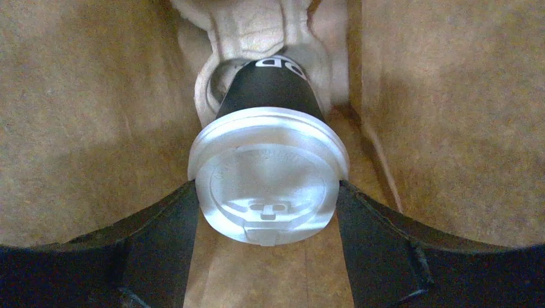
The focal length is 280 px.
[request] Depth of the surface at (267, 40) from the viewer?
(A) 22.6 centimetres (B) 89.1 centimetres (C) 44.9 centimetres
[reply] A
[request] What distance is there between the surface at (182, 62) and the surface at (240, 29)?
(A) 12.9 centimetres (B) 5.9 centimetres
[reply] B
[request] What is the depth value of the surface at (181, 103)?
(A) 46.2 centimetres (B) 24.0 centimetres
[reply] B
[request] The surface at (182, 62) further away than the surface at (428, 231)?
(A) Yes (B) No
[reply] A
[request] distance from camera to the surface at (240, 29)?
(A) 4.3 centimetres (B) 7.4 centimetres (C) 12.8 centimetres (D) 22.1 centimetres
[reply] D
